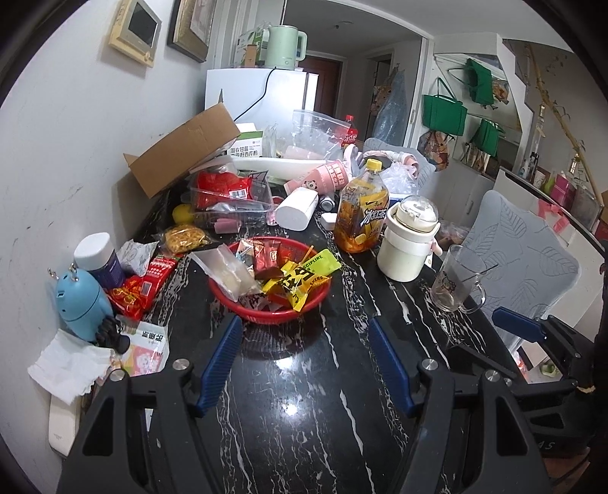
[request] Which is the narrower of the two in the real world, the cardboard box at pixel (209, 132) or the dark red packet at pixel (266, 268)?
[reply] dark red packet
[request] Imagine someone sliding the dark red packet over to the white-lidded blue jar. Right or left, in the image?
[reply] left
[request] Direction in the image for moving the dark red packet to the cardboard box at pixel (209, 132)? Answer up or down.
[reply] up
